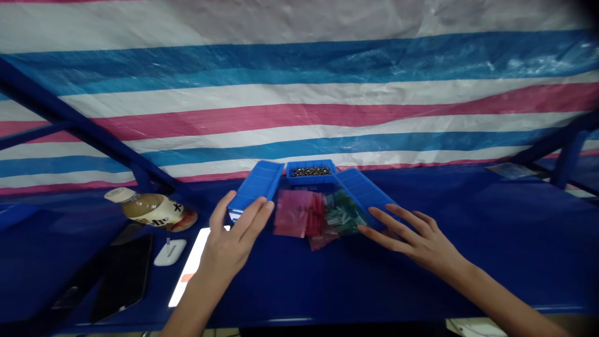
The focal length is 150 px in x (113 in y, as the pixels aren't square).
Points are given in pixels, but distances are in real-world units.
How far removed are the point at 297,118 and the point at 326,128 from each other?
0.296 feet

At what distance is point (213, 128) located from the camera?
1.191 feet

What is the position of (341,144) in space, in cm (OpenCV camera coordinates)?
(13.7, -10.8, 47.4)

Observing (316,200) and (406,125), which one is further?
(406,125)

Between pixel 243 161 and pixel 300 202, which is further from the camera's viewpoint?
pixel 243 161

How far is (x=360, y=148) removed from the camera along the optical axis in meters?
0.477

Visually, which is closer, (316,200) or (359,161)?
(316,200)

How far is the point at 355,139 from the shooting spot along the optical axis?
461 mm

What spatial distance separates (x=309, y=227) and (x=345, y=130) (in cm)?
34.3

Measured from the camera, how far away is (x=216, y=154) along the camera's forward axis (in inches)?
17.49

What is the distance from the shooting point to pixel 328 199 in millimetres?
391

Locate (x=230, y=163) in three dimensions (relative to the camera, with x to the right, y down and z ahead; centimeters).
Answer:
(-22.1, -2.6, 47.6)

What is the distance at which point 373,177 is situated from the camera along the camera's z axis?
0.547 metres

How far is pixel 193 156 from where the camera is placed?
442mm

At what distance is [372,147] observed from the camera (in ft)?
1.549

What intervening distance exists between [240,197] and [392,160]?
493 millimetres

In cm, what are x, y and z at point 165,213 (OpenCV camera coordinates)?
(-27.9, 12.2, 30.8)

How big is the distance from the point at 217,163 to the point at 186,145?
0.103 metres

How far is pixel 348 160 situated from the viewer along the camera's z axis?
1.637ft

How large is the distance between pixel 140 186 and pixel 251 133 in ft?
1.280

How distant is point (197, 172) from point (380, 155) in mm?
603
